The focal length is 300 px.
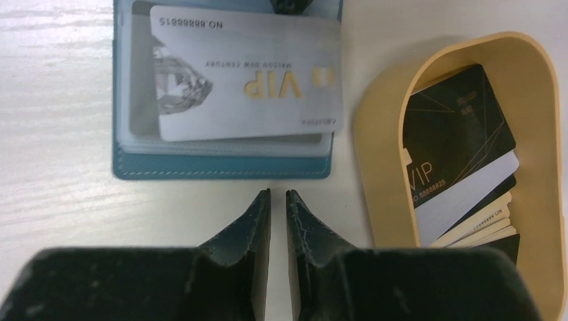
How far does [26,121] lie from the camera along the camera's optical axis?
117 millimetres

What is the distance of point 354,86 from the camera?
0.163 meters

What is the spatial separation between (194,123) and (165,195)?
38mm

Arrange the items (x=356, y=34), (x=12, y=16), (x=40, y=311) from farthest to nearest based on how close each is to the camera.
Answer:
(x=356, y=34) → (x=12, y=16) → (x=40, y=311)

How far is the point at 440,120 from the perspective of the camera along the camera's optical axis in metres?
0.161

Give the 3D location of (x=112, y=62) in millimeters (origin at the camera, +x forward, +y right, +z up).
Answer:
(124, -73, 42)

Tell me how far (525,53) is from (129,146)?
0.628ft

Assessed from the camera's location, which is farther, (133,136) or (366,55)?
(366,55)

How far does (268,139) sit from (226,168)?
0.078ft

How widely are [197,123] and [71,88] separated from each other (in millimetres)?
53

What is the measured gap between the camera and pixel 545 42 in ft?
0.679

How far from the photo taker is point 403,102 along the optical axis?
4.81 inches

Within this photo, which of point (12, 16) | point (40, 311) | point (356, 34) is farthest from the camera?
point (356, 34)

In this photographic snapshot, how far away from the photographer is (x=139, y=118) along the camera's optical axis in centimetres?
12.2

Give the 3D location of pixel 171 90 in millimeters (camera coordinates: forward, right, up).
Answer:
(122, -47, 29)

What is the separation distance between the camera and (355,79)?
0.163 meters

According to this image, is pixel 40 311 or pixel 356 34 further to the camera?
pixel 356 34

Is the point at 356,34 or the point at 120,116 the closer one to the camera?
the point at 120,116

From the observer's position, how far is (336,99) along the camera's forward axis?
0.149 metres

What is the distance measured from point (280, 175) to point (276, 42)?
0.206 ft

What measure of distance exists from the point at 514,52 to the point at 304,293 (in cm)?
16.5

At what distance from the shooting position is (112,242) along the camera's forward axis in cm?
13.3

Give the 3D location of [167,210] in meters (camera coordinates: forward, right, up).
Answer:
(0.139, -0.055, -0.024)
